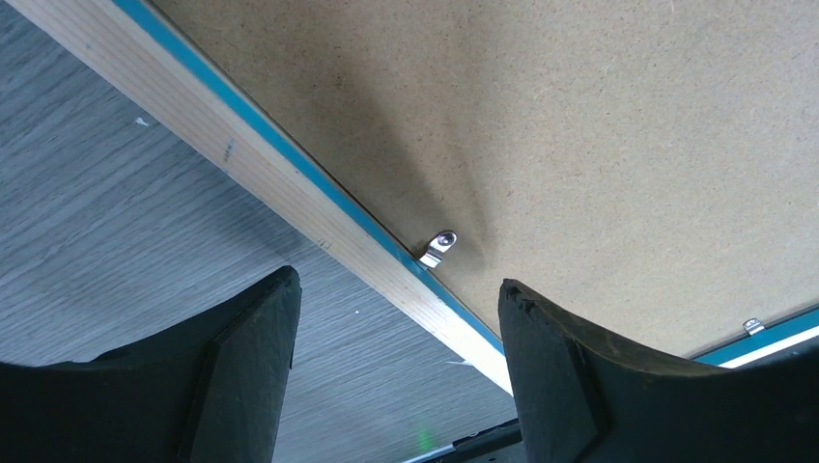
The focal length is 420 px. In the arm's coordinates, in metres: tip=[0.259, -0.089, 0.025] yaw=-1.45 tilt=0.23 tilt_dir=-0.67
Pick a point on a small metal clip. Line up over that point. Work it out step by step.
Small metal clip: pixel (751, 325)
Going straight down, the gripper lands at: (400, 283)
Error right in the picture ~ 0.204 m
Error up in the picture ~ -0.083 m
Picture right, in the arm's axes = (cos(yaw), sin(yaw)) = (cos(-1.45), sin(-1.45)) = (0.121, -0.993)
Picture up, in the arm's axes = (-sin(yaw), cos(yaw)) = (0.993, 0.121)
Move = error right * picture right + error up * picture up = 0.204 * (0.121, -0.993) + (-0.083) * (0.993, 0.121) = (-0.058, -0.213) m
Goal = tip + move = (0.259, -0.089) + (-0.058, -0.213) = (0.201, -0.302) m
Length of the move = sqrt((-0.058)**2 + (-0.213)**2) = 0.221 m
Lined up already (within 0.02 m)? 0.221 >= 0.02, so no
